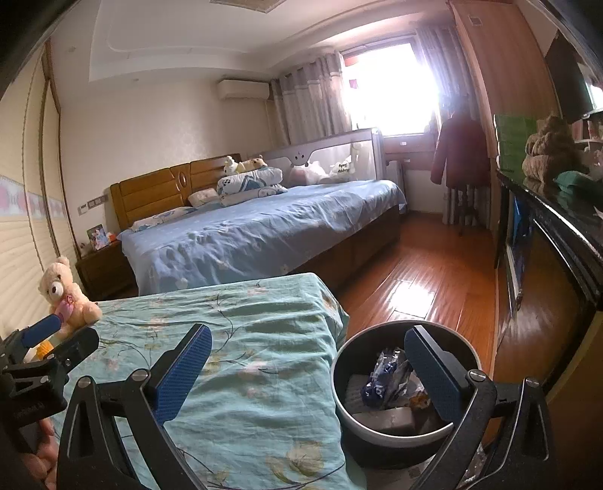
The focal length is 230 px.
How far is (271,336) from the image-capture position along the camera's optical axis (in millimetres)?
329

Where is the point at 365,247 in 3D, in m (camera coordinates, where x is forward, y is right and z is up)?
(1.404, 0.364, 0.071)

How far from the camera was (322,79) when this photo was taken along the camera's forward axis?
7.446ft

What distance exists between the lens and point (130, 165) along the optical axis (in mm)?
1828

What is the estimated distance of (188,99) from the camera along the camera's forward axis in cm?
212.7

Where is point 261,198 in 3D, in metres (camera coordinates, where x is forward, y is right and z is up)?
(1.768, -0.352, 0.473)

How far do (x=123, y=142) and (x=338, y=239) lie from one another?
8.218 ft

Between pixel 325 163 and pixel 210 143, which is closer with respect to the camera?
pixel 325 163

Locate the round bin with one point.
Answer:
[339, 381]

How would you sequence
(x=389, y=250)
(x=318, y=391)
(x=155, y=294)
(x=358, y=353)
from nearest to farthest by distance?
(x=318, y=391)
(x=358, y=353)
(x=155, y=294)
(x=389, y=250)

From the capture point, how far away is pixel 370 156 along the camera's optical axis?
1769 millimetres

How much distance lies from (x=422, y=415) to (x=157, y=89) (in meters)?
3.36

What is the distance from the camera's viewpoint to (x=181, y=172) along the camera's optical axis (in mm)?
2262

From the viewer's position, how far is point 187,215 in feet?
6.44

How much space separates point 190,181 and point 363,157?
190.8 centimetres

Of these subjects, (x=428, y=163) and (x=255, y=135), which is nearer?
(x=428, y=163)

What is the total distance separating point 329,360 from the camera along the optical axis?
0.933 feet

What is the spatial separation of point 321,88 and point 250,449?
127.14 inches
